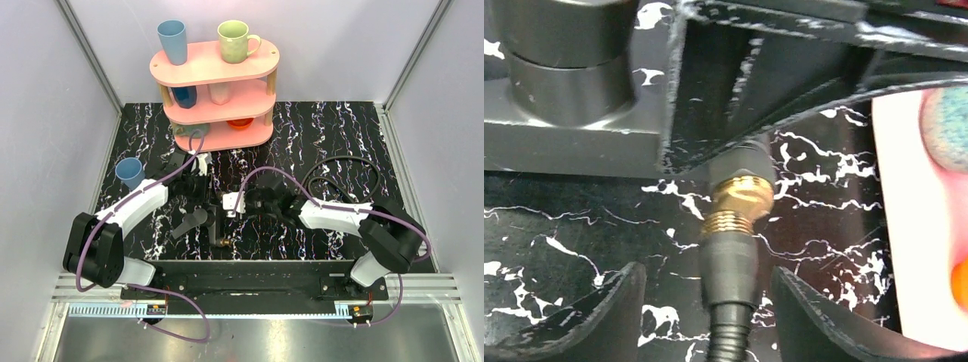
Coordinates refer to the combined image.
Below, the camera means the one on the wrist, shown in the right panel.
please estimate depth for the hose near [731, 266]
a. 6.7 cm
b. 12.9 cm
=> b. 12.9 cm
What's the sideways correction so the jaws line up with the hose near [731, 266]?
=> Right 0.9 cm.
